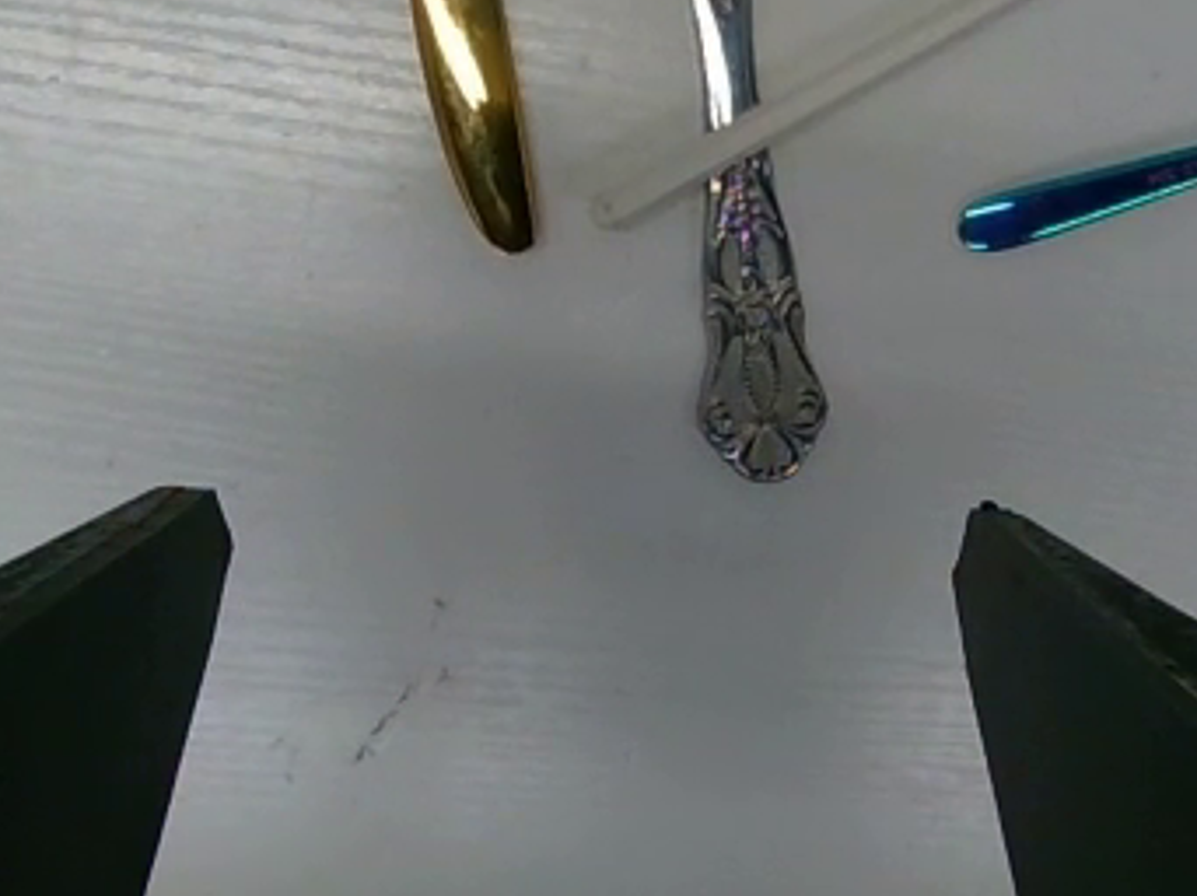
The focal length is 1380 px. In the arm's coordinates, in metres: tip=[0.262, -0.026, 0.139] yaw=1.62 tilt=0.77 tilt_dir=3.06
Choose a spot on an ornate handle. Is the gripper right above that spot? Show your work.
Ornate handle: pixel (764, 407)
Going straight down, the gripper lands at: (529, 381)
Gap right in the image ~ 0.048 m
Gap up in the image ~ -0.005 m
Image right, in the arm's axes = (cos(yaw), sin(yaw)) = (cos(1.62), sin(1.62)) = (-0.049, 0.999)
Image up, in the arm's axes = (-sin(yaw), cos(yaw)) = (-0.999, -0.049)
Move = gap right * image right + gap up * image up = 0.048 * (-0.049, 0.999) + (-0.005) * (-0.999, -0.049) = (0.003, 0.048) m
Goal = tip + move = (0.262, -0.026) + (0.003, 0.048) = (0.265, 0.022) m
Length of the move = sqrt(0.003**2 + 0.048**2) = 0.048 m
Lined up (within 0.02 m)? 0.048 >= 0.02, so no
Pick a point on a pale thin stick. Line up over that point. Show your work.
Pale thin stick: pixel (866, 50)
Going straight down, the gripper lands at: (529, 381)
Gap right in the image ~ 0.066 m
Gap up in the image ~ 0.066 m
Image right, in the arm's axes = (cos(yaw), sin(yaw)) = (cos(1.62), sin(1.62)) = (-0.049, 0.999)
Image up, in the arm's axes = (-sin(yaw), cos(yaw)) = (-0.999, -0.049)
Move = gap right * image right + gap up * image up = 0.066 * (-0.049, 0.999) + 0.066 * (-0.999, -0.049) = (-0.069, 0.063) m
Goal = tip + move = (0.262, -0.026) + (-0.069, 0.063) = (0.193, 0.037) m
Length of the move = sqrt((-0.069)**2 + 0.063**2) = 0.093 m
Lined up already (within 0.02 m)? 0.093 >= 0.02, so no
